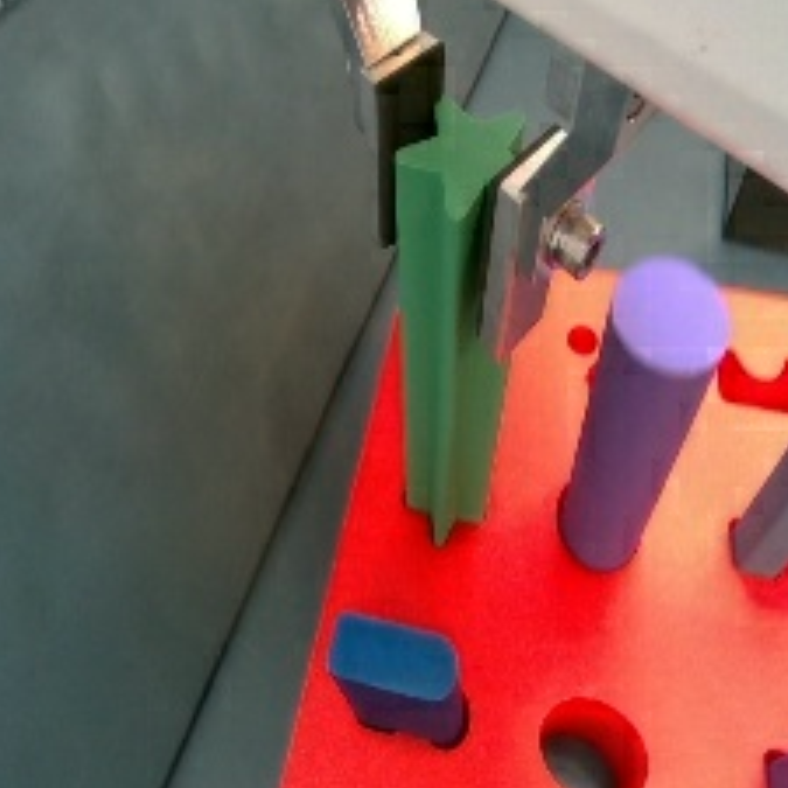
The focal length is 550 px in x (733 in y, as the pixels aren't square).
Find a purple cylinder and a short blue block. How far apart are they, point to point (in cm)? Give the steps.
Purple cylinder: pixel (667, 323), depth ≈ 15.3 cm
Short blue block: pixel (397, 677), depth ≈ 16.4 cm
Difference across the image ≈ 11.0 cm
Depth difference = 16.4 − 15.3 = 1.1 cm
Straight-line distance = √(difference across the image² + depth difference²) = √(11.0² + 1.1²) = 11.1 cm
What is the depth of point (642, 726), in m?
0.198
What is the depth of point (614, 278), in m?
0.297
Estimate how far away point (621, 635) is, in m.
0.213
